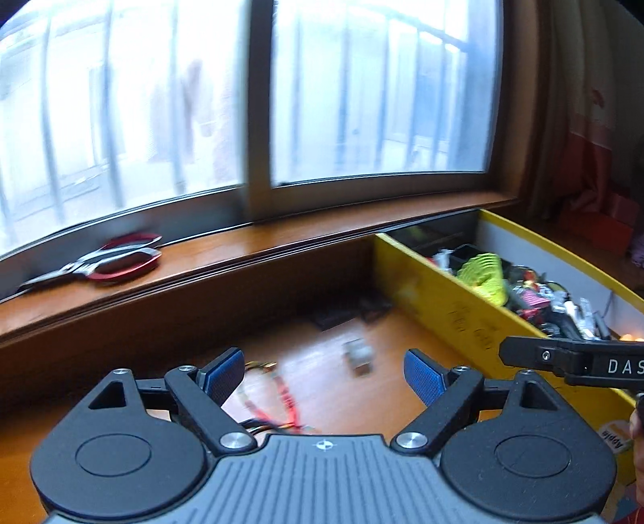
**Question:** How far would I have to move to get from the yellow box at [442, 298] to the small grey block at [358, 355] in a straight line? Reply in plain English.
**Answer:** It comes to 126mm.

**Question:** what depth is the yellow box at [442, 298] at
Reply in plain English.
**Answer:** That's 352mm.

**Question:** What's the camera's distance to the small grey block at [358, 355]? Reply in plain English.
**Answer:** Roughly 333mm from the viewpoint.

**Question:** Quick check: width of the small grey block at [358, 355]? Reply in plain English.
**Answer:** About 33mm across.

